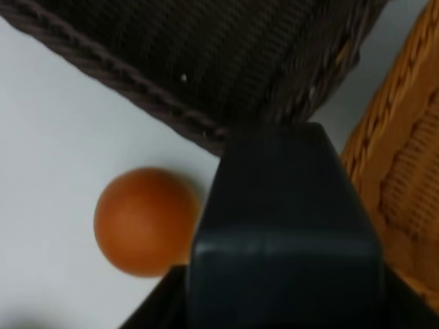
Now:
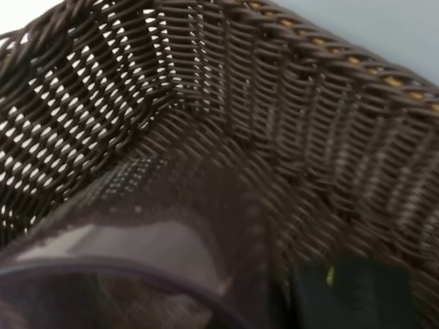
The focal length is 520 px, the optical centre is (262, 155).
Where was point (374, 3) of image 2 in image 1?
out of view
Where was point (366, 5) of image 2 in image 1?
out of view
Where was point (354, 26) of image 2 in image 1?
out of view
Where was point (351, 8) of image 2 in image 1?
out of view
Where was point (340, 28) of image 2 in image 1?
out of view
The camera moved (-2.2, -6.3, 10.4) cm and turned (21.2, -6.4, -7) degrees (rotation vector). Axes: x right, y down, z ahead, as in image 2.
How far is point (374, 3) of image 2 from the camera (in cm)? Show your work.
In image 1: out of view, so can't triangulate
Depth ≈ 29.7 cm
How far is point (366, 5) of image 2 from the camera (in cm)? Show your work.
In image 1: out of view, so can't triangulate
Depth ≈ 30.2 cm
